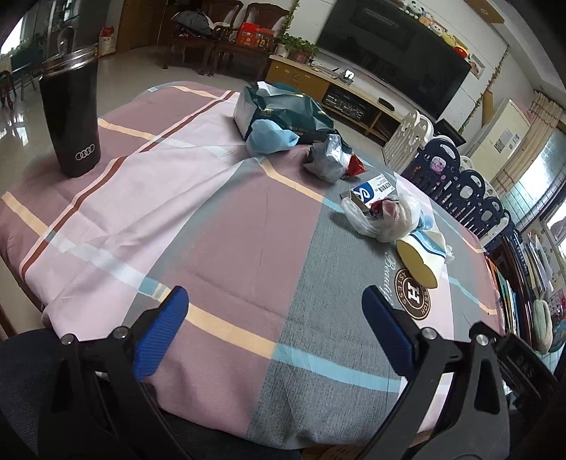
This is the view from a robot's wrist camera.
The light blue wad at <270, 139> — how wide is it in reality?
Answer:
6 centimetres
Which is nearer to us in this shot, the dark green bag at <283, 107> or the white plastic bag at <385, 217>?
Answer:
the white plastic bag
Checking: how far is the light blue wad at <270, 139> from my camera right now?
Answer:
26 centimetres
